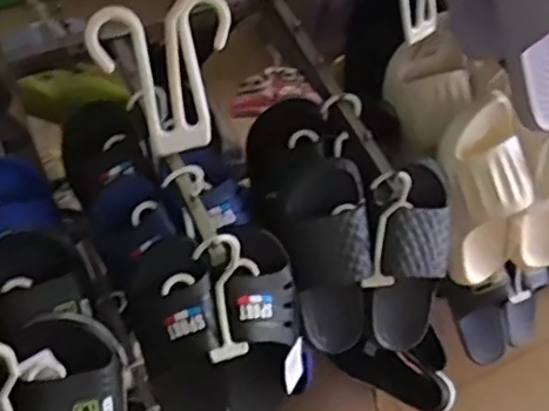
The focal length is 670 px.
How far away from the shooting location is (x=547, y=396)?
1600 millimetres

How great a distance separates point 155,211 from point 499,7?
42.4 centimetres

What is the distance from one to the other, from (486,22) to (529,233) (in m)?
0.358

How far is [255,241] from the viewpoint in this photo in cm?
78.1

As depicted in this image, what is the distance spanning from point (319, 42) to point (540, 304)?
2.246 feet

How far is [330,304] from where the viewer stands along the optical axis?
860 millimetres

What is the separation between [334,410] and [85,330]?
76.3 cm

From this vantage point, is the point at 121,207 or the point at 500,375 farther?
the point at 500,375

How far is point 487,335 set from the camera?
4.056ft

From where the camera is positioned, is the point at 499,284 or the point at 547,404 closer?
the point at 499,284

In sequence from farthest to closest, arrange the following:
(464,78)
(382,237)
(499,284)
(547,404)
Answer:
(547,404) → (499,284) → (464,78) → (382,237)

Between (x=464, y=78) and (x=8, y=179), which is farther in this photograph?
(x=464, y=78)

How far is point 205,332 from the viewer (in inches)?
28.38

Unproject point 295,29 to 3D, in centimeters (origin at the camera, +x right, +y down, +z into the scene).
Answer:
(2.6, -21.3, 80.8)

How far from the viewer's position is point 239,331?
721 mm

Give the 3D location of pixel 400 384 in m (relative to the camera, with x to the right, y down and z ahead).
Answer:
(0.223, 0.317, 1.177)

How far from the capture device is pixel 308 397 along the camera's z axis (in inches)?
52.46

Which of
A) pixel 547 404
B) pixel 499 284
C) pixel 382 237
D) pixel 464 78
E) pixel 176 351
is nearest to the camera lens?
pixel 176 351

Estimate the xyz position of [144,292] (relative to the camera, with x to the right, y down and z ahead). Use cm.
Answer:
(-14.0, 9.4, 72.3)

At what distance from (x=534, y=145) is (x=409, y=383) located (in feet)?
1.682

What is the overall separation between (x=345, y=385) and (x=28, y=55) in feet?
2.723

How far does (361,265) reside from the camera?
792 mm

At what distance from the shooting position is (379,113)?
889 mm
